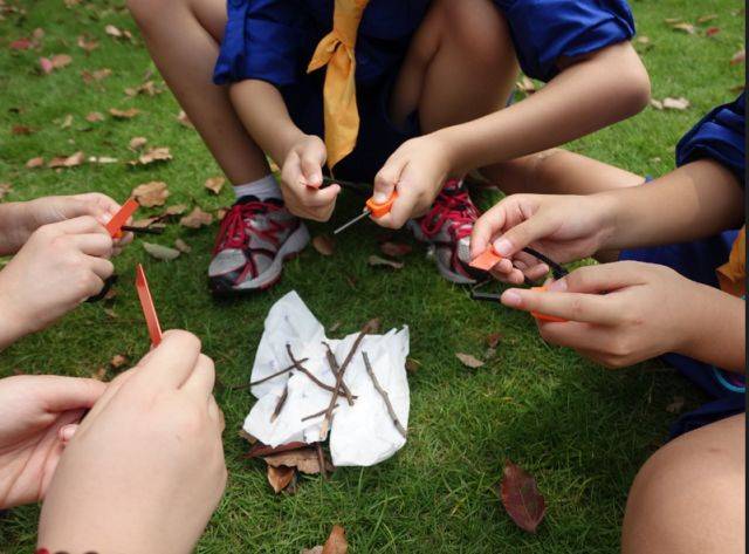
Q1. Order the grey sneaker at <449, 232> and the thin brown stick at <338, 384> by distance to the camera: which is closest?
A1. the thin brown stick

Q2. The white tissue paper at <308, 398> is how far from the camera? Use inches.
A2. 29.3 in

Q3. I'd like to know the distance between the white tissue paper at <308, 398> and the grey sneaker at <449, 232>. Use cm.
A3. 28.4 cm

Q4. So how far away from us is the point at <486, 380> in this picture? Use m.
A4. 0.770 m

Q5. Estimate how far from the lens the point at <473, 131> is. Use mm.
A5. 766 mm

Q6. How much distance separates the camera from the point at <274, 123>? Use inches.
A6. 32.5 in

